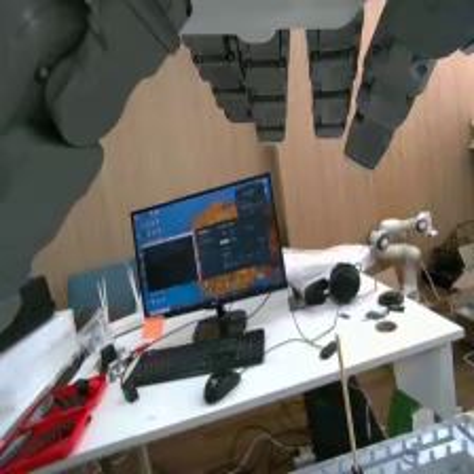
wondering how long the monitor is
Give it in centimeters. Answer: 53.2
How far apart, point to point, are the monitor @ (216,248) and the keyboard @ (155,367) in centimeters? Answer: 37.0
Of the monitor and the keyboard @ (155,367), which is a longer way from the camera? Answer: monitor
